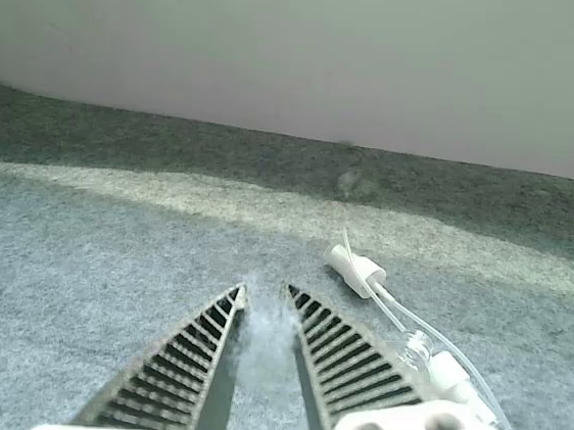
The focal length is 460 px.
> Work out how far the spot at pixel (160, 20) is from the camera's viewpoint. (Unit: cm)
43.6 centimeters
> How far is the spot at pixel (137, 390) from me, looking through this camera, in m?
0.087 meters
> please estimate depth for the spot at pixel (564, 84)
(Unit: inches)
15.7 inches
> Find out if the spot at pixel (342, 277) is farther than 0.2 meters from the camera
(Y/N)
Y
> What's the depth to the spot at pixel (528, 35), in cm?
38.4 centimeters
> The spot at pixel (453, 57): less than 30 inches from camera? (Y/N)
Y
